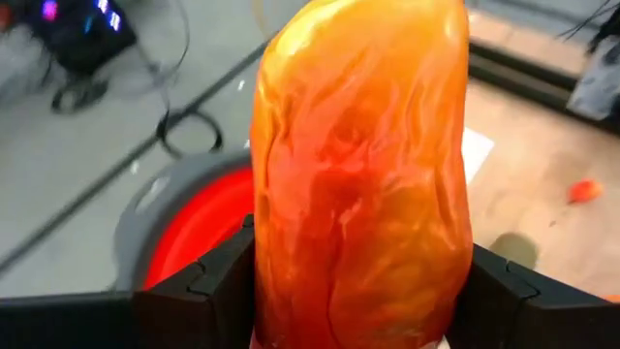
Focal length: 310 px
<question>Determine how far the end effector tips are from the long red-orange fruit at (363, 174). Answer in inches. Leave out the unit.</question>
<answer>1.9</answer>
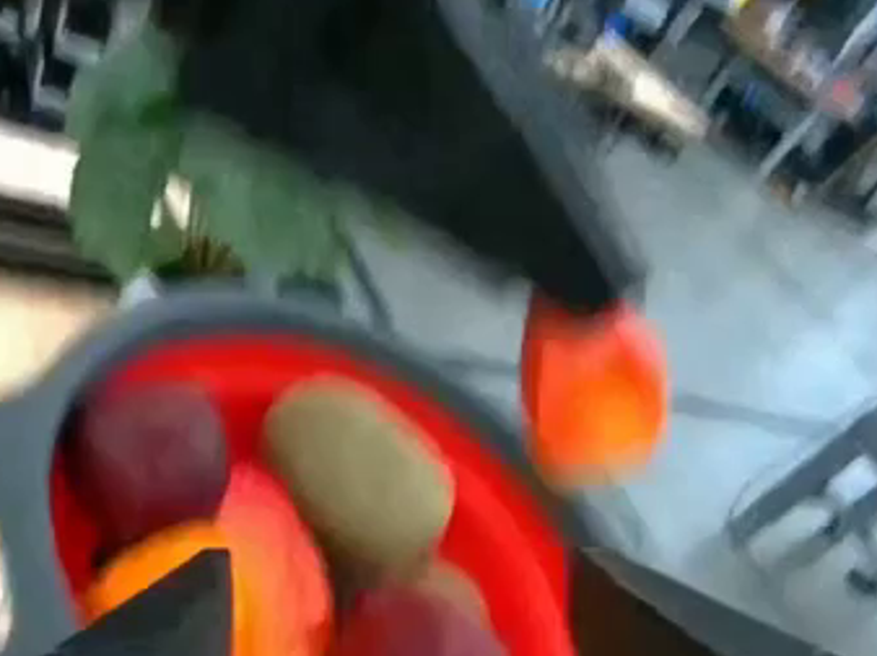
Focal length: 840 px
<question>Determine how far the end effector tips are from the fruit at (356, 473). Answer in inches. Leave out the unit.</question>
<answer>6.3</answer>
